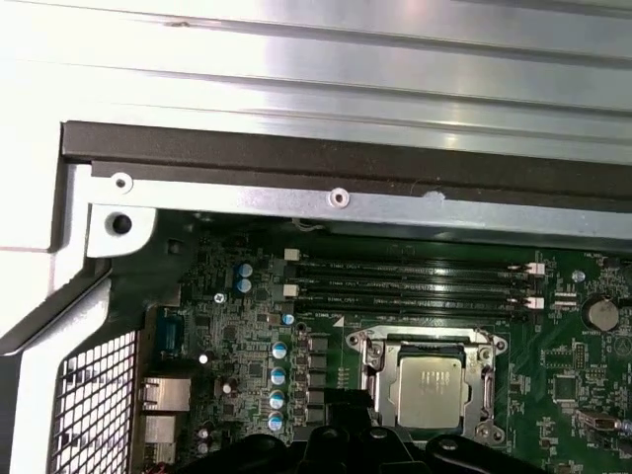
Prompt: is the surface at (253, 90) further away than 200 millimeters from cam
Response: yes

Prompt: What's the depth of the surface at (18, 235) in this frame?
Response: 85 millimeters

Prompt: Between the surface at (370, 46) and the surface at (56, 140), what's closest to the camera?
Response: the surface at (56, 140)

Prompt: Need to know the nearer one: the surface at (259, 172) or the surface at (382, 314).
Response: the surface at (259, 172)

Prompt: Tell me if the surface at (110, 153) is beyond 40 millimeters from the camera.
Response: yes

